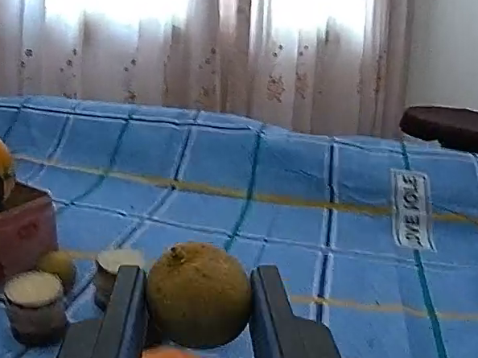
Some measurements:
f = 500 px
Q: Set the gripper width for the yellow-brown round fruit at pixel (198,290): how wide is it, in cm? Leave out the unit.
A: 2.4
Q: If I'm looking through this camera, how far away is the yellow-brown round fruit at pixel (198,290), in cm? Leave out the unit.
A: 10.7
